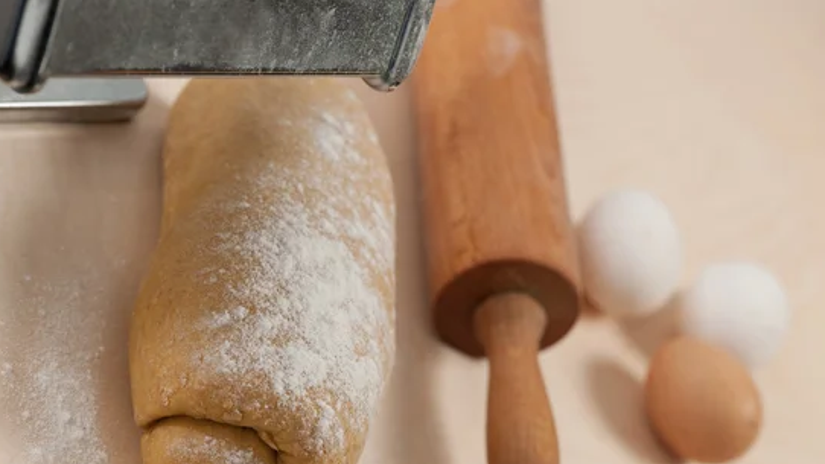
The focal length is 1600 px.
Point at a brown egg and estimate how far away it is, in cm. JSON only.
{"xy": [702, 402], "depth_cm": 70.3}
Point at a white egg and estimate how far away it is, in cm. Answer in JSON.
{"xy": [629, 253], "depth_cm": 73.6}
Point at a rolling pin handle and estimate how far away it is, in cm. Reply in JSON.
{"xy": [519, 411], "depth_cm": 64.5}
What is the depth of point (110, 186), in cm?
64.0
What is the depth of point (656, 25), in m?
0.911
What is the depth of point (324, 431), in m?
0.555
